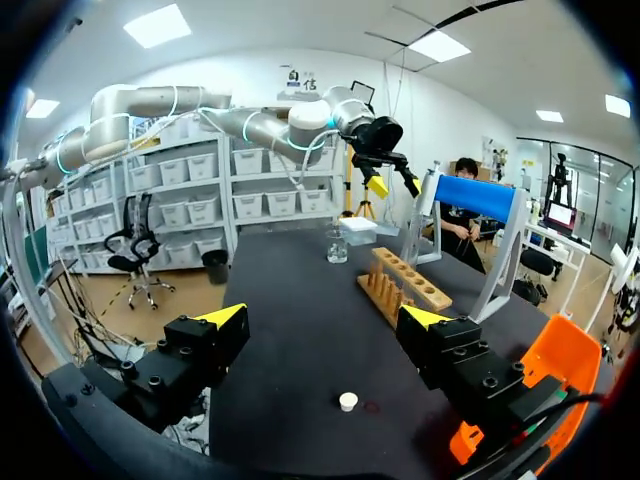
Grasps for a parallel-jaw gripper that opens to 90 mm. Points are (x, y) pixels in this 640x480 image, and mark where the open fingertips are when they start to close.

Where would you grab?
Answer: [[331, 403], [363, 406]]

